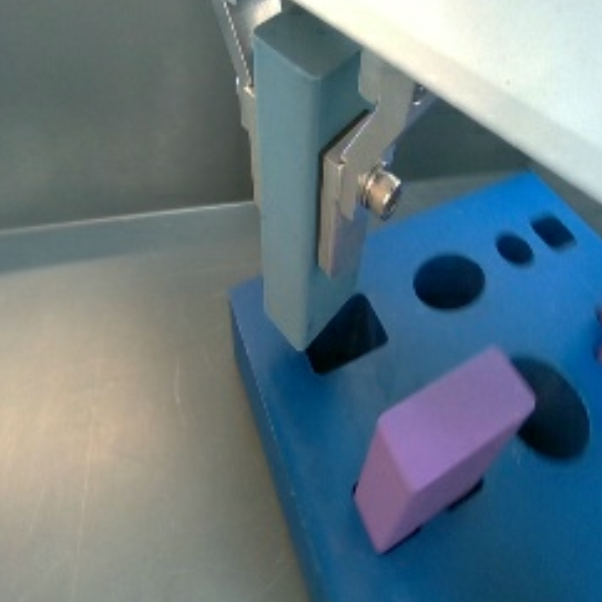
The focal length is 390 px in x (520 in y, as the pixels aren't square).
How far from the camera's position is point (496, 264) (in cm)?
23.6

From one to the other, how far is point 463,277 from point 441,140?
13.1 centimetres

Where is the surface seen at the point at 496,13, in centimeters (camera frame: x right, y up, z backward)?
(3.2, 3.5, -6.3)

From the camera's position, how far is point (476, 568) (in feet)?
0.51

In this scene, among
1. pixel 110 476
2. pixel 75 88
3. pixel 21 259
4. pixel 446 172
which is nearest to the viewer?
pixel 110 476

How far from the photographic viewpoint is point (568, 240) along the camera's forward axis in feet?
0.84

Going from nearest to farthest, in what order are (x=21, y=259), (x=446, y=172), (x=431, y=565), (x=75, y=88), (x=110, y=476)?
(x=431, y=565), (x=110, y=476), (x=75, y=88), (x=21, y=259), (x=446, y=172)

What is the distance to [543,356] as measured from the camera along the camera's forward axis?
0.20m

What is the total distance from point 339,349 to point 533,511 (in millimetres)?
114

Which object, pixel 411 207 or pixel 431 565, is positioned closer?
pixel 431 565

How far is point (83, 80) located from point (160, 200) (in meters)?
0.08

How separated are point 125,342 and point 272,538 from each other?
0.14 metres

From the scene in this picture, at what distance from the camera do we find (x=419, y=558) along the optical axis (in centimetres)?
15.4

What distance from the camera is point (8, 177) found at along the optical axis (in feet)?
0.92

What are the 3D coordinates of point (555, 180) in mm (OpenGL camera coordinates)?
(222, 79, -341)

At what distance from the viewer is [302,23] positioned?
111 mm

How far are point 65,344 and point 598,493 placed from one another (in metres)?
0.30

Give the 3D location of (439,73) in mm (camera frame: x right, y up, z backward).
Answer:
(25, 31, -70)

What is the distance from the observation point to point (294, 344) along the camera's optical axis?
0.18 meters

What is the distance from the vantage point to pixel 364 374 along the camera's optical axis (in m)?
0.19

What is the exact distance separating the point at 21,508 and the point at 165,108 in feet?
0.69

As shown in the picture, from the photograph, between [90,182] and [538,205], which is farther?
[90,182]

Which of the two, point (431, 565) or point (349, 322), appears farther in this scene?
point (349, 322)
